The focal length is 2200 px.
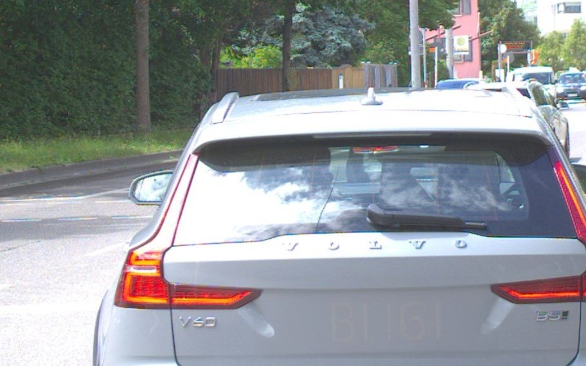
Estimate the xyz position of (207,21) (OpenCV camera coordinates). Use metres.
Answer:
(-2.40, -4.49, 61.56)

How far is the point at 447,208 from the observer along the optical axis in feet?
27.2

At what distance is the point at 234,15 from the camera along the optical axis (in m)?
61.2

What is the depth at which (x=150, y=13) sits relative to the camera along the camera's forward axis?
57.3m

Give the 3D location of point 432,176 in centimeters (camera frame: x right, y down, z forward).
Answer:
(52, -2, 815)

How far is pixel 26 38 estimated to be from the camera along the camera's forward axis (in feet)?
176

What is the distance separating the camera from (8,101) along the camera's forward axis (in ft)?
167

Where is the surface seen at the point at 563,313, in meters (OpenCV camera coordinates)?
(0.80, 0.38, 6.52)

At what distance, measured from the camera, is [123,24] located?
56861 millimetres

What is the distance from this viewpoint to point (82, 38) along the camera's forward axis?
176ft

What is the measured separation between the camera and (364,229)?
8579 millimetres

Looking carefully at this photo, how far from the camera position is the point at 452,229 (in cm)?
824
